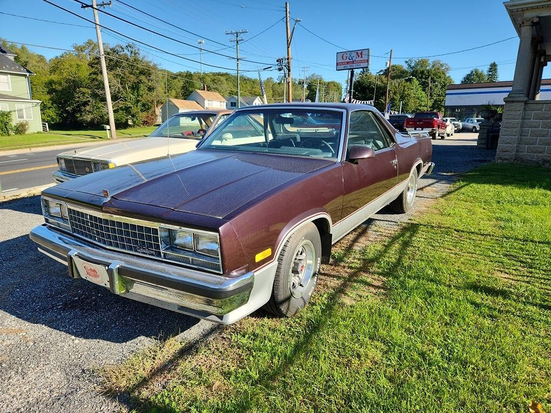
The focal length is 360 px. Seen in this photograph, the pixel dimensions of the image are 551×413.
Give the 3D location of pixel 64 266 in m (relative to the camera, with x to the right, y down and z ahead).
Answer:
(-2.22, 0.63, 3.74)

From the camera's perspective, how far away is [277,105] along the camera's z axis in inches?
162

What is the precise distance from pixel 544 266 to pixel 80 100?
165ft

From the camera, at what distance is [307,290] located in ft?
9.69

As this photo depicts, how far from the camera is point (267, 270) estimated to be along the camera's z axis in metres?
2.35

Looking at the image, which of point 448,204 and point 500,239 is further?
point 448,204

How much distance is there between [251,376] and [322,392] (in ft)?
1.43

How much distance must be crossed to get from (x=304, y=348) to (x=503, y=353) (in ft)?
4.28

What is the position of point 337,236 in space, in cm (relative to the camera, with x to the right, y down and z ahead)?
(60, 29, 343)

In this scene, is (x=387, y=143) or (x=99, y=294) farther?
(x=387, y=143)

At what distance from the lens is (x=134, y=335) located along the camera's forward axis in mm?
2639

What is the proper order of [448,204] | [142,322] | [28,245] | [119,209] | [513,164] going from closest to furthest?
1. [119,209]
2. [142,322]
3. [28,245]
4. [448,204]
5. [513,164]

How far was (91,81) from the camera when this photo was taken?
145 feet

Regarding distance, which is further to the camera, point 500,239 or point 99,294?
point 500,239

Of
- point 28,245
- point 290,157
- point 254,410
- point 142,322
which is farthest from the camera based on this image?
point 28,245

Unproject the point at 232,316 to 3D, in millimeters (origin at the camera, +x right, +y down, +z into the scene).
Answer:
(-266, 679, 2209)

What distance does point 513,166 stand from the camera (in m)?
9.98

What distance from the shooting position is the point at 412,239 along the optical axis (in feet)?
14.7

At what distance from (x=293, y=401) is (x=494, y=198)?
236 inches

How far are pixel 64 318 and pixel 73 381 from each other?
816mm

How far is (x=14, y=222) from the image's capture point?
522 centimetres

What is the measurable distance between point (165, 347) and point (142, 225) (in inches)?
34.4

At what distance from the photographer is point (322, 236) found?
3.17 meters
